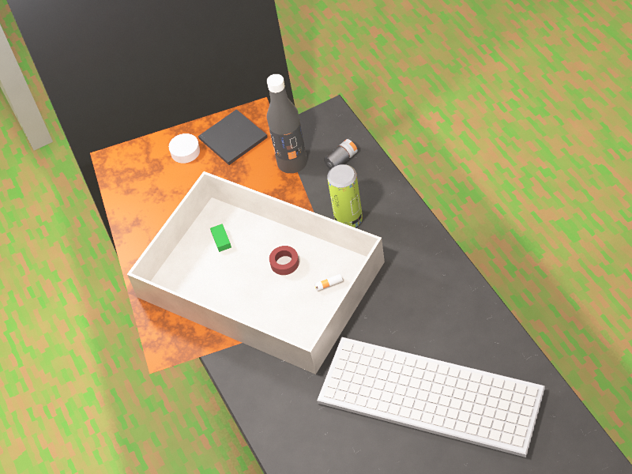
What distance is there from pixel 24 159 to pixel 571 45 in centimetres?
157.2

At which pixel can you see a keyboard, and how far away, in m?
(433, 396), 1.982 m

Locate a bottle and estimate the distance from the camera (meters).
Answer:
(285,128), 2.221 meters

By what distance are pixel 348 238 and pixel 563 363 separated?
840mm

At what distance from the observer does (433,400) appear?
77.87 inches

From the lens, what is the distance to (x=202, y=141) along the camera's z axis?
2398 millimetres

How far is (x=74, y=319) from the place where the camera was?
9.837 ft

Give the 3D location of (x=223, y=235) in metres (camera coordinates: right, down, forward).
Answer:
(-0.174, -0.002, 2.232)

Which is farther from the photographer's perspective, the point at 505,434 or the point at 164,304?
the point at 164,304

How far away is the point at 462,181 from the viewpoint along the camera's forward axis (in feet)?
10.216

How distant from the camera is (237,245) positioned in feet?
7.331

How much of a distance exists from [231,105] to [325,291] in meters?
0.771

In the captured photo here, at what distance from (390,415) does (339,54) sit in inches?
66.27

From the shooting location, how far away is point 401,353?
80.37 inches

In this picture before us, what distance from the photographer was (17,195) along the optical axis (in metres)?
3.267

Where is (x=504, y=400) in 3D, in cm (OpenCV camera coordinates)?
(31.1, 27.0, 196.2)

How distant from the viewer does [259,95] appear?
9.161 ft

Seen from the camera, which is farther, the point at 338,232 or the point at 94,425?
the point at 94,425

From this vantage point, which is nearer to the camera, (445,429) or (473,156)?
(445,429)
